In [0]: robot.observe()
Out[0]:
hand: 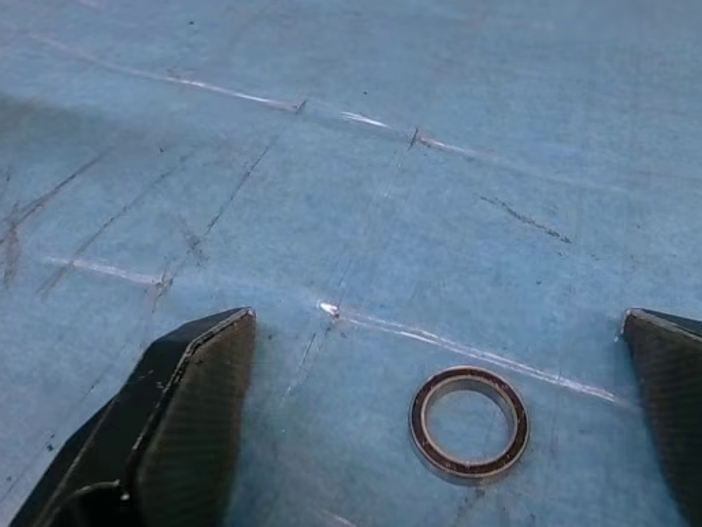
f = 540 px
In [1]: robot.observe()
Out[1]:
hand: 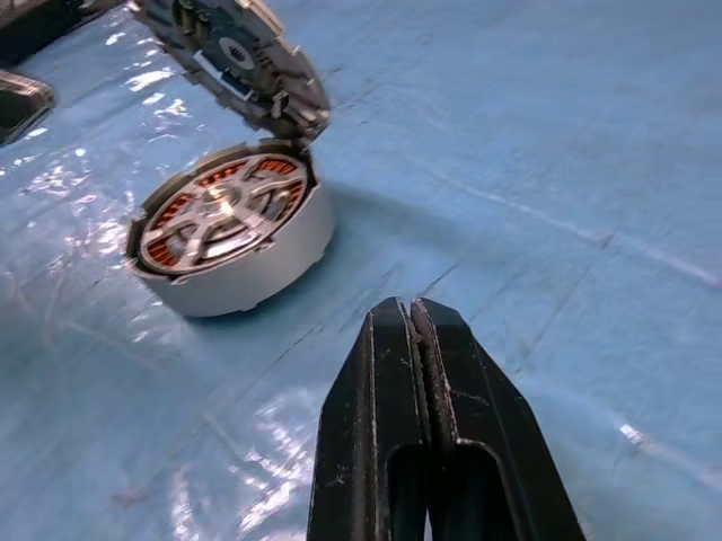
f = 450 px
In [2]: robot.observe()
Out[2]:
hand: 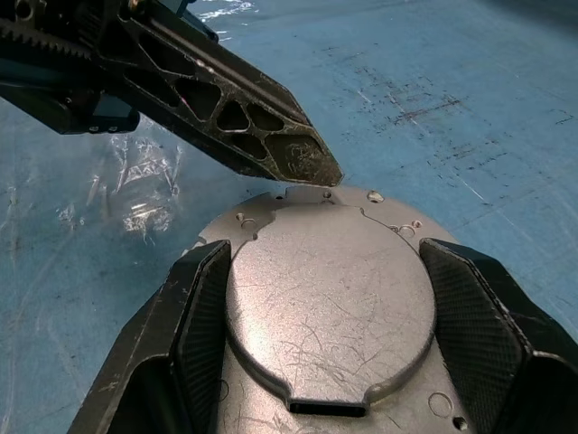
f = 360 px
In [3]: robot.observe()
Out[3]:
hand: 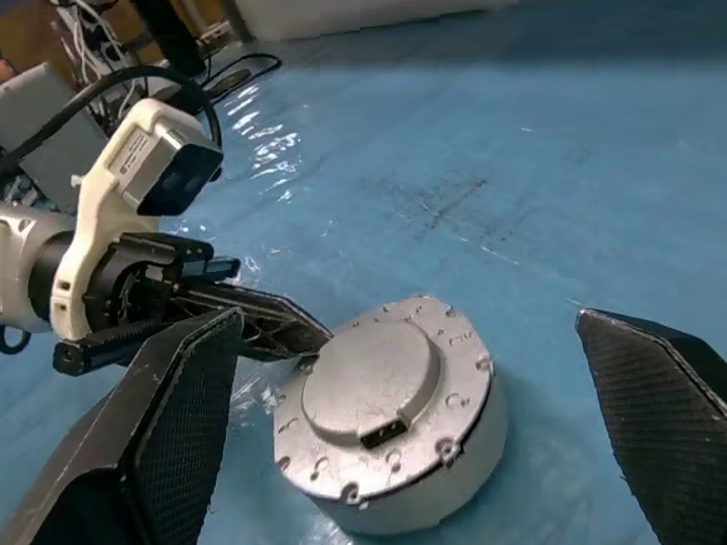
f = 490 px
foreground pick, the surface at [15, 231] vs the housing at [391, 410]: the housing at [391, 410]
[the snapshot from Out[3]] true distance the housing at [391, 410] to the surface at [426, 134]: 12.7 in
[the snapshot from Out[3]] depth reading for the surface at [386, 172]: 15.9 in
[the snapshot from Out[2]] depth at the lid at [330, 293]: 3.6 in
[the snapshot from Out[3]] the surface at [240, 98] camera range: 32.2 in
